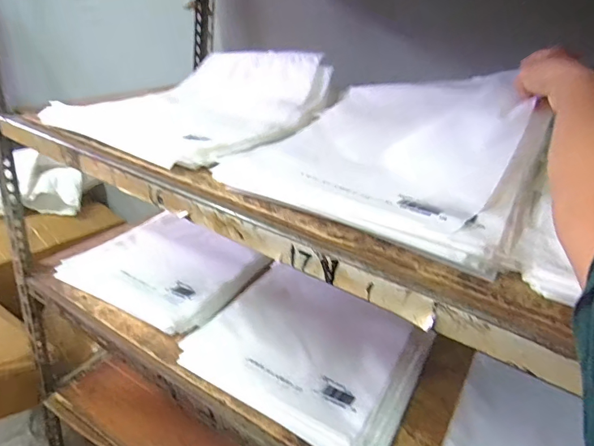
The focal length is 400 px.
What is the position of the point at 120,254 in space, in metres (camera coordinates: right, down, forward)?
(-0.376, 0.068, 0.849)

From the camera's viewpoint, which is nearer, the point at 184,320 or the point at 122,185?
the point at 122,185

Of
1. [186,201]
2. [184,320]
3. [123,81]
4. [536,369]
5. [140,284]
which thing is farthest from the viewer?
[123,81]

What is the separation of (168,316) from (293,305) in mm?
227

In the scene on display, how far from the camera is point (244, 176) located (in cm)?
47.5

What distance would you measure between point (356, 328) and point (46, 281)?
60.0 centimetres

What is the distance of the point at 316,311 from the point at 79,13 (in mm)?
1402

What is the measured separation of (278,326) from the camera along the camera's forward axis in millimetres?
712

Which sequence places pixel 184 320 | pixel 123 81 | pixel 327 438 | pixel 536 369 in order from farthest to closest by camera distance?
pixel 123 81, pixel 184 320, pixel 327 438, pixel 536 369

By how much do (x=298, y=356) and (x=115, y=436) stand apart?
0.475 metres

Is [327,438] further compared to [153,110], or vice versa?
[153,110]

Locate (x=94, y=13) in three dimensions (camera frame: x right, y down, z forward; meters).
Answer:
(-0.723, -0.747, 1.424)

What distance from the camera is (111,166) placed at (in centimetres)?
53.8

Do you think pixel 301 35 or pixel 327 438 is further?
pixel 301 35

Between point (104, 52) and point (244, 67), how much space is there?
1.016m

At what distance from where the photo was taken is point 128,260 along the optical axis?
0.830 m

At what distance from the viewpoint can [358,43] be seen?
37.66 inches

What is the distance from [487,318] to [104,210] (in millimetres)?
1385

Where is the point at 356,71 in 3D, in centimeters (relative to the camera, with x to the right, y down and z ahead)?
(15.1, -38.5, 101.0)

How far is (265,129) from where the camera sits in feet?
2.148

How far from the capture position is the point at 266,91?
2.460ft

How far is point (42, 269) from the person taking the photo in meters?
0.793

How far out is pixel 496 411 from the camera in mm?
584
